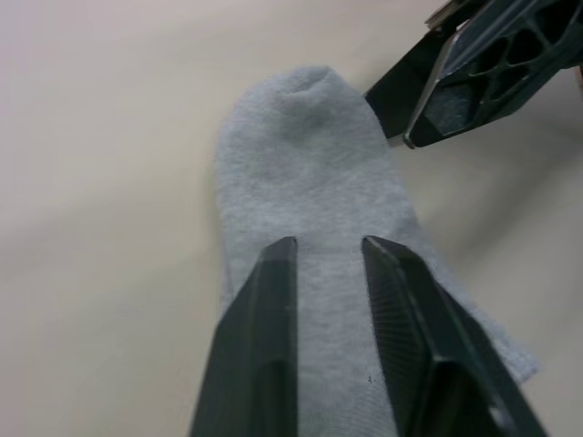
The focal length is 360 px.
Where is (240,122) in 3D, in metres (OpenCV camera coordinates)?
(-0.023, -0.042, 0.158)

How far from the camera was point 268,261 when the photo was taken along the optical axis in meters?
0.078

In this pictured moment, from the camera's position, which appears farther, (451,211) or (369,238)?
(451,211)

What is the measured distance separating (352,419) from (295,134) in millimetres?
109

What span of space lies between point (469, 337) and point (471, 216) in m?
0.107

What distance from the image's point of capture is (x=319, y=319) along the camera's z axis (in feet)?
0.376

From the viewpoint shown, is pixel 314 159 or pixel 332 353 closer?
pixel 332 353

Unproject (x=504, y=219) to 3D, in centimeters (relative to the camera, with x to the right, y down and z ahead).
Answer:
(9.4, 0.1, 15.7)

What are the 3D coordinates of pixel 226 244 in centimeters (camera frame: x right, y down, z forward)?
(-2.4, 1.0, 13.3)

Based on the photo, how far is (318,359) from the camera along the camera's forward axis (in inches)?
4.31

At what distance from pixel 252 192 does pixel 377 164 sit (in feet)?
0.175

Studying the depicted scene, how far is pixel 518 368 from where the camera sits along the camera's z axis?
4.89 inches

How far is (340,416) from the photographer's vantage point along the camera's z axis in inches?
4.11

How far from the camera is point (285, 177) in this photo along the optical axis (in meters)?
0.145

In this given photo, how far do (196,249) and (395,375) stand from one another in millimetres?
92

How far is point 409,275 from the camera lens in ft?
0.237

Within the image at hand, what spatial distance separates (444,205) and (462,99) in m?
0.059

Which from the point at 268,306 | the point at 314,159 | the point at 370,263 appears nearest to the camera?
the point at 268,306

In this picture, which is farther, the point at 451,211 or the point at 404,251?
the point at 451,211

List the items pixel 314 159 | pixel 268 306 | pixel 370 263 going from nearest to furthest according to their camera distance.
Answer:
pixel 268 306 → pixel 370 263 → pixel 314 159

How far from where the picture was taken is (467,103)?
0.108 m

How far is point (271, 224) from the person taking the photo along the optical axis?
0.439 feet
